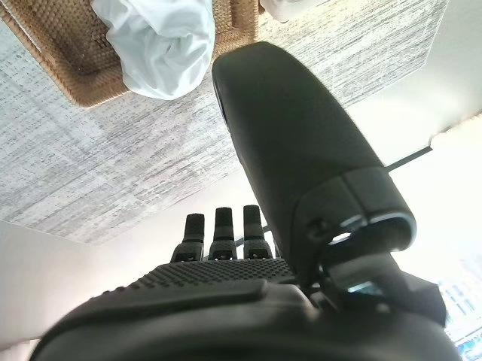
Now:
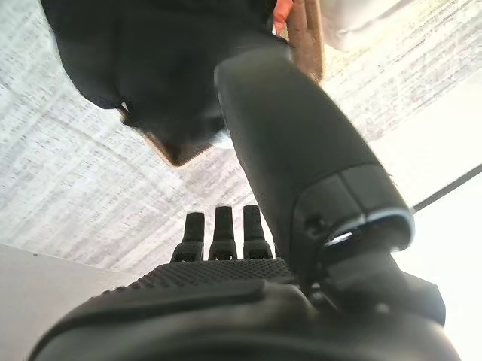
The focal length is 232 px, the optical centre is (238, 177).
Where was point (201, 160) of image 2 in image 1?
[127, 111]
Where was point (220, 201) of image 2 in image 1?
[149, 161]
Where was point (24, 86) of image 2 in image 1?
out of view
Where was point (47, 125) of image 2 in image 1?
out of view
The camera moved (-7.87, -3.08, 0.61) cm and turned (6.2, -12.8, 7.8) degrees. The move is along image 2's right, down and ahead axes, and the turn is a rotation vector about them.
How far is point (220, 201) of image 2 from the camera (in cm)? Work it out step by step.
Same point in image 1: (149, 161)
Lens distortion: small
With the camera's turn undone = (149, 161) rotated by (-6.2, 12.8, -7.8) degrees = (205, 194)
Parallax in x = 205 - 220 = -15 px
Pixels from centre = 205 - 238 = -33 px
Depth = (focal length * move right - pixels from centre * move ahead) / parallax = (232 * (-7.87) - (-33) * 0.61) / (-15) = (-1825.84 - (-20.13)) / (-15) = -1805.71 / (-15) = 120.4 cm
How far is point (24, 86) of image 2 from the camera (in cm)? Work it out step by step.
Same point in image 1: out of view, so can't triangulate
Depth by eye: about 61.3 cm
